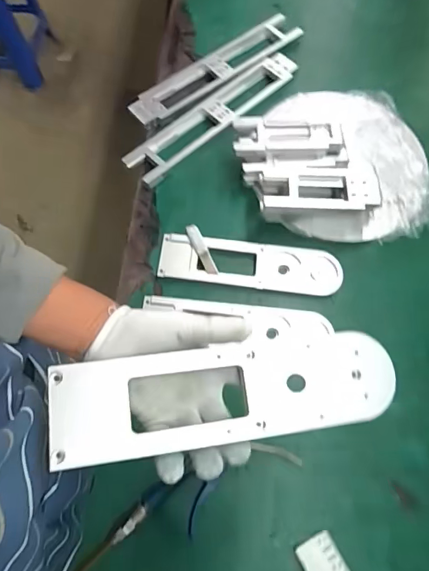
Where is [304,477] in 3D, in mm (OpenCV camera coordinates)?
(125, 267, 563)

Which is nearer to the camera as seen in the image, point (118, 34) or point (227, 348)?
point (227, 348)

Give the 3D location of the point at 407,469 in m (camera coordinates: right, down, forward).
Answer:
(0.272, 0.260, 0.573)

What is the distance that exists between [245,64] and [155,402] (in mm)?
704

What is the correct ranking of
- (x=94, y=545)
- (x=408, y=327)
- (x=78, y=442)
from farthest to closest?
(x=408, y=327), (x=94, y=545), (x=78, y=442)

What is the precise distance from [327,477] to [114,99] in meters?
1.820

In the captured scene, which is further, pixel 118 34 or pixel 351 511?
pixel 118 34

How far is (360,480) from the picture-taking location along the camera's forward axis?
0.564 meters

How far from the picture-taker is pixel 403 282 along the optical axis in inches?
26.21

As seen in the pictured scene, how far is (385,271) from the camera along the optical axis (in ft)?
2.211

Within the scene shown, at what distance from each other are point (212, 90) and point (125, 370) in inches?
24.73

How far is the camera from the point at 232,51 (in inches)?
31.75

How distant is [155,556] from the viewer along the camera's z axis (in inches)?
23.81

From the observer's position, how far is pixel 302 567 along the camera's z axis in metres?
0.511

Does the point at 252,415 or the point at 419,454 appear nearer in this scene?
the point at 252,415

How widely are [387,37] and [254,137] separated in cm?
42.6

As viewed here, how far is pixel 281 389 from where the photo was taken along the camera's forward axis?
0.364 m

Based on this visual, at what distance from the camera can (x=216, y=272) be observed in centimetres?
66.6

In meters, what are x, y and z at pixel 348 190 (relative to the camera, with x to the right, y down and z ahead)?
(0.210, -0.149, 0.636)

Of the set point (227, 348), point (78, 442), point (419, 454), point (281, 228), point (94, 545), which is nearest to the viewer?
point (78, 442)

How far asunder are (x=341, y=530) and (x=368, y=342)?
0.311 m

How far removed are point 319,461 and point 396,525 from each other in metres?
0.124

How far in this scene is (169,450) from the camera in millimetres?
331
